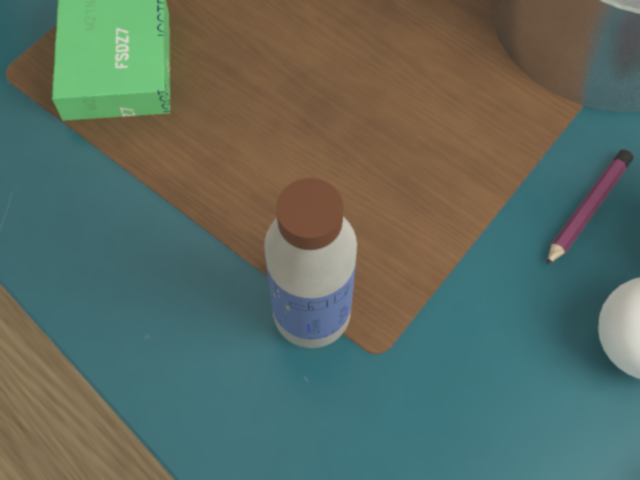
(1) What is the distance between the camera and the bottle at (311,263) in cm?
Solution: It's about 39.7 cm away.
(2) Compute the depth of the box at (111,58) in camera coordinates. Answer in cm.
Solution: It's roughly 54.6 cm from the lens.
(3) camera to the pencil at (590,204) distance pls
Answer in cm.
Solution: It's roughly 52.3 cm from the lens.
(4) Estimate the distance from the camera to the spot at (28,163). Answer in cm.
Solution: The depth is 54.5 cm.
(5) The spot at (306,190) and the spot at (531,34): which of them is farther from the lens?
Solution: the spot at (531,34)
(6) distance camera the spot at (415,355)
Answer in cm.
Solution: 49.2 cm, roughly.
